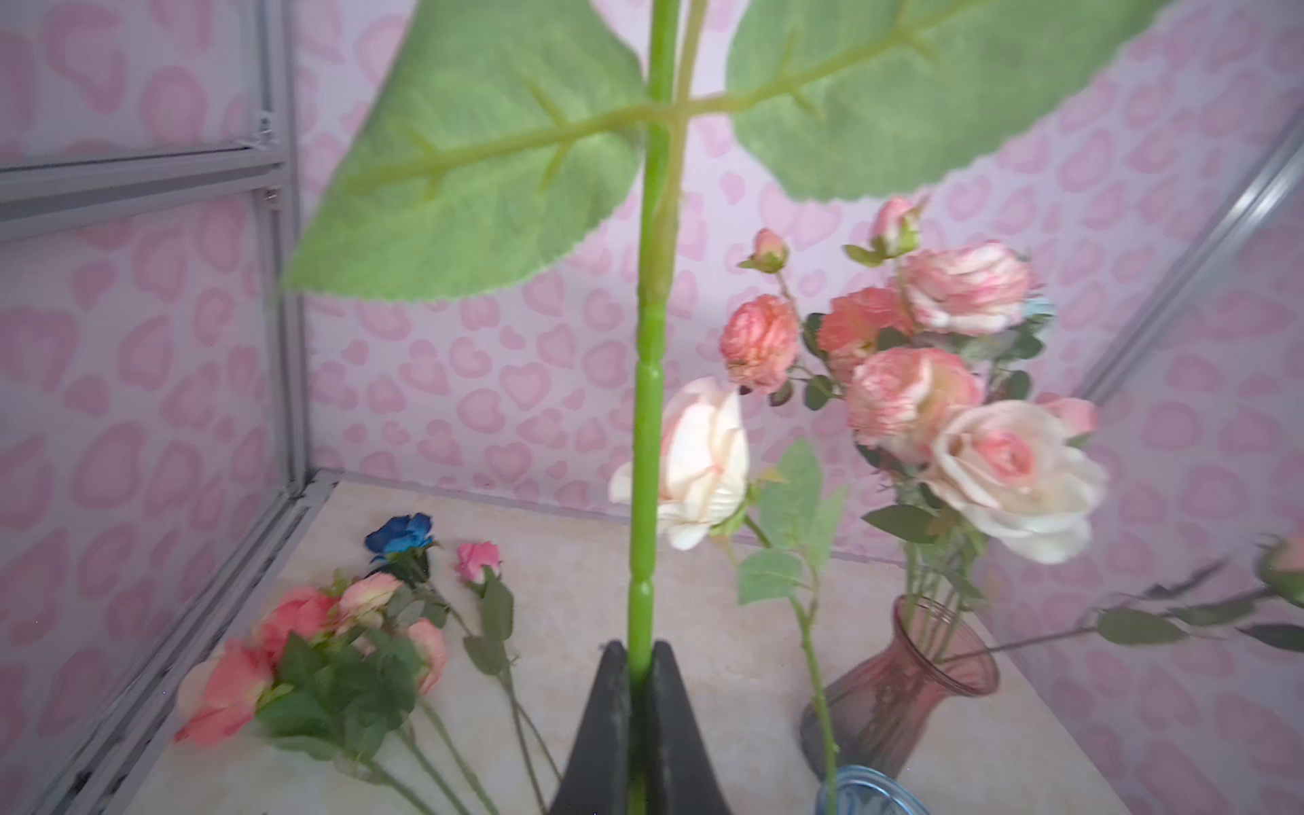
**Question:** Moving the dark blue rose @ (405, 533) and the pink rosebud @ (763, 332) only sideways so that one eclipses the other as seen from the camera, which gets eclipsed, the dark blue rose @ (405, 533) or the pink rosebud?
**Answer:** the dark blue rose

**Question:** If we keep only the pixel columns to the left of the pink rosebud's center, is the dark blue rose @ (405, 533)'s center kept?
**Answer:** yes

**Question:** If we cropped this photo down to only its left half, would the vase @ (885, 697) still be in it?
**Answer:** no

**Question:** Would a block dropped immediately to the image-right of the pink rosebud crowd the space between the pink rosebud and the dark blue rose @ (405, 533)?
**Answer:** no

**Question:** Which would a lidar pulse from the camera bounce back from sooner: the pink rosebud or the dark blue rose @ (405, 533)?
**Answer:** the pink rosebud

